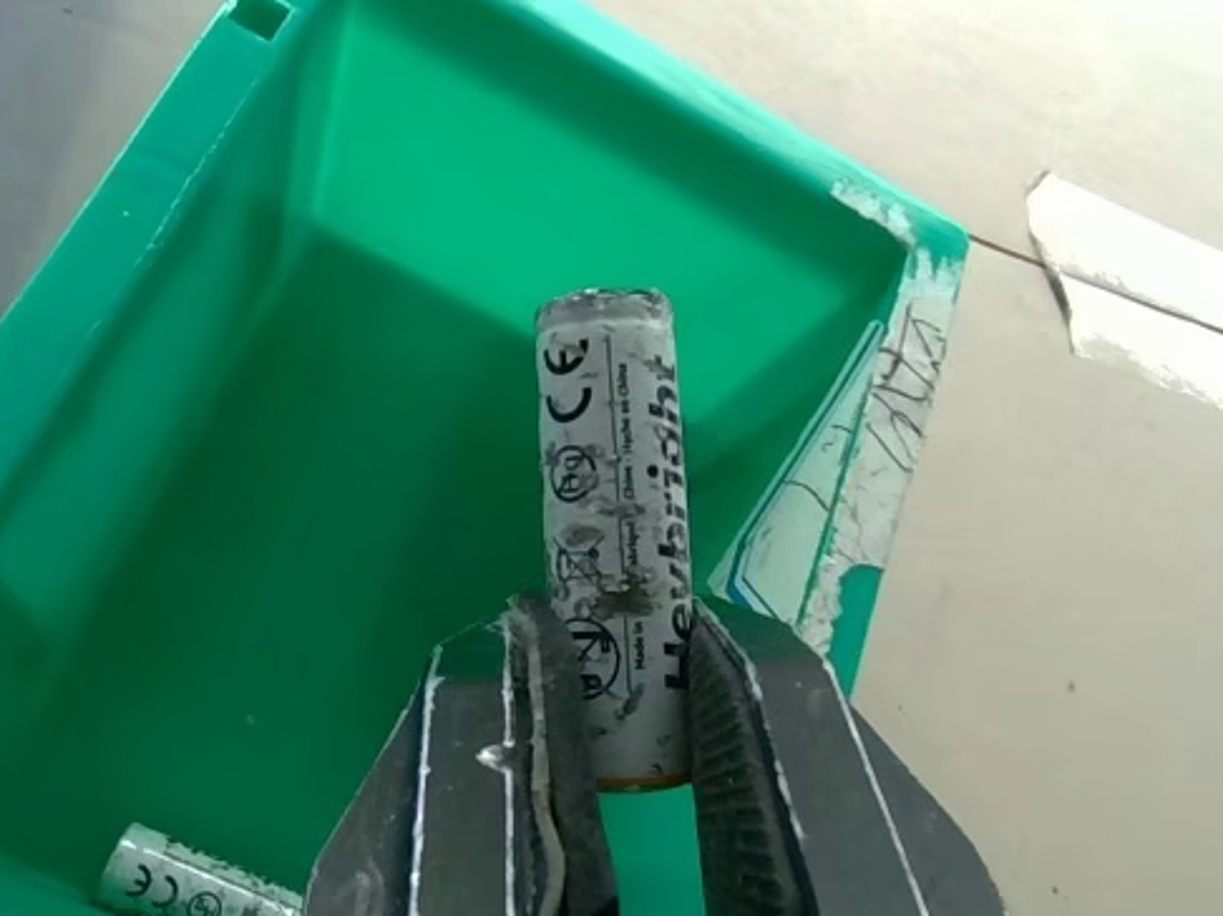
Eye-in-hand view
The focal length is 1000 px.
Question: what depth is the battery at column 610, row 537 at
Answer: approx. 97 millimetres

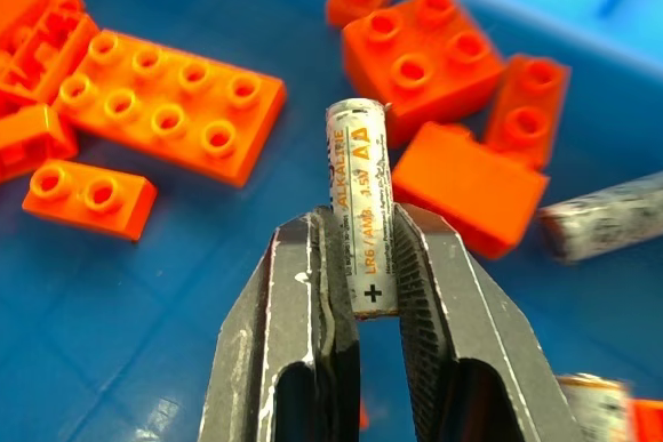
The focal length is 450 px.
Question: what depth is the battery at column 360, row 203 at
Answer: approx. 92 millimetres

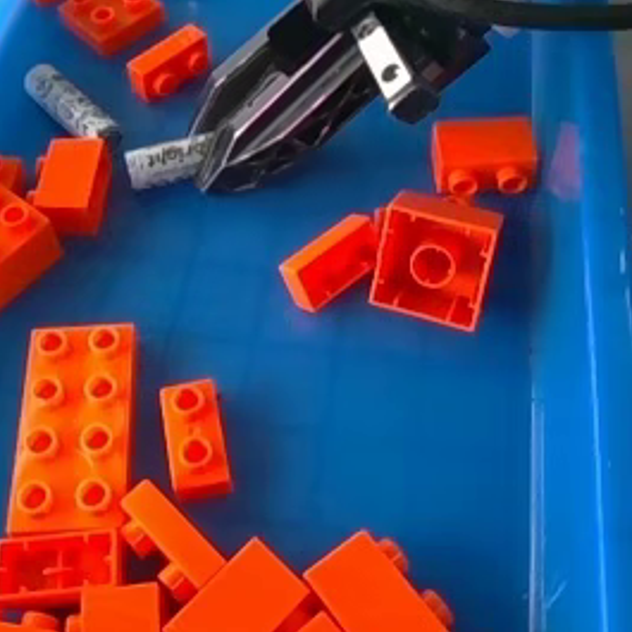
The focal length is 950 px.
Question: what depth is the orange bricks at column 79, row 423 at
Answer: approx. 249 millimetres

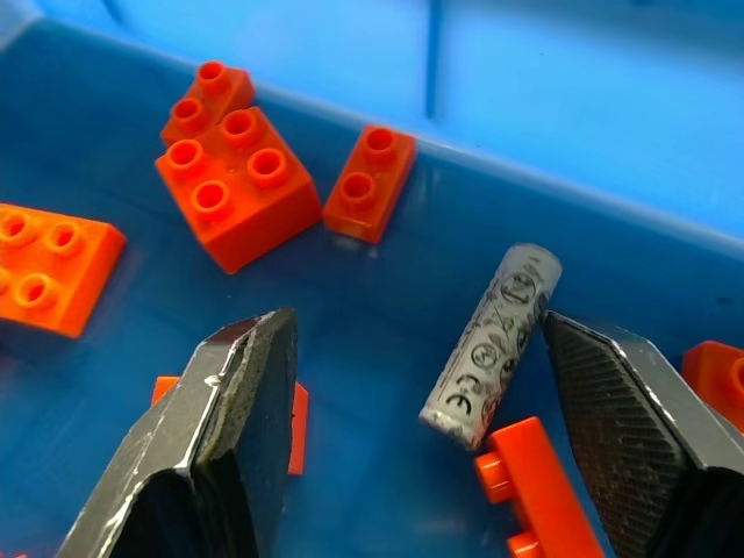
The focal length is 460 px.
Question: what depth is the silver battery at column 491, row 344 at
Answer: approx. 101 millimetres

